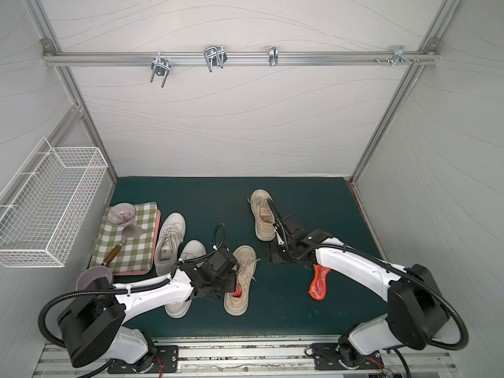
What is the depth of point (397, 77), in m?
0.896
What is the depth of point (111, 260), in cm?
94.8
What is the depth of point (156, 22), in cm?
76.2
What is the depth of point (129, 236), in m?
1.013
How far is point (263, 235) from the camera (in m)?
0.991
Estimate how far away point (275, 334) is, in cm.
80.4
